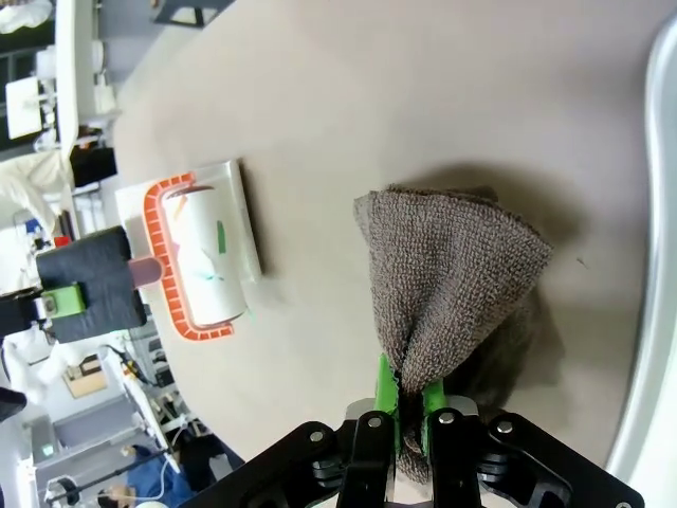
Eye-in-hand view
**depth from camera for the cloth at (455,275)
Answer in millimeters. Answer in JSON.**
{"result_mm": 122}

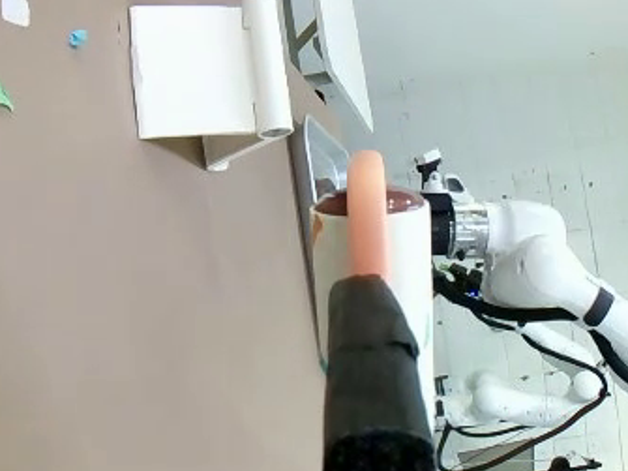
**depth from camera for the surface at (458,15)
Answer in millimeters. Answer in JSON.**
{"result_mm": 4006}

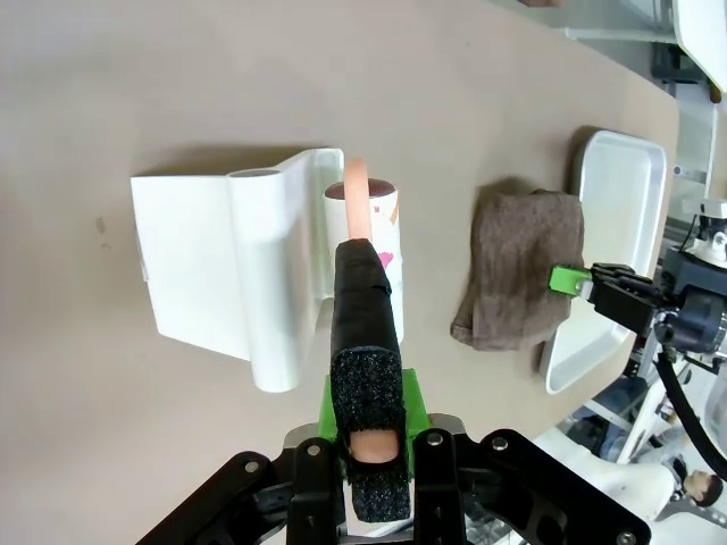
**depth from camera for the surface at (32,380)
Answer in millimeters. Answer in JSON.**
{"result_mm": 204}

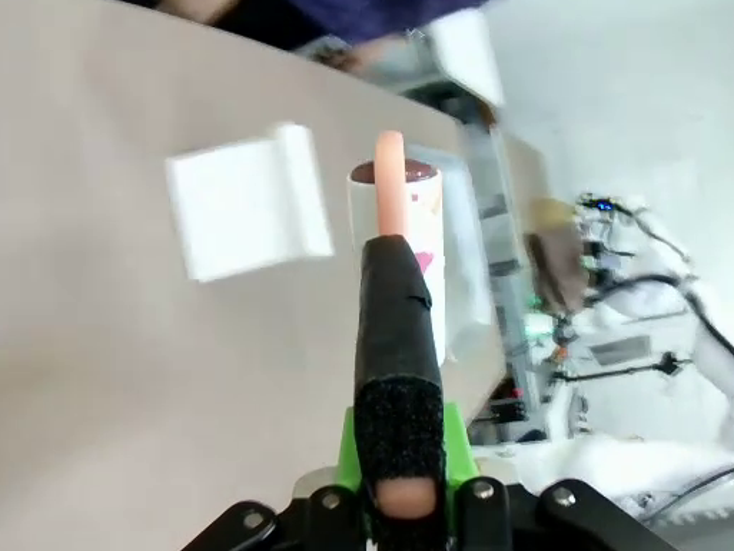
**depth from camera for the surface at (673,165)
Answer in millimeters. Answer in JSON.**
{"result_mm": 3469}

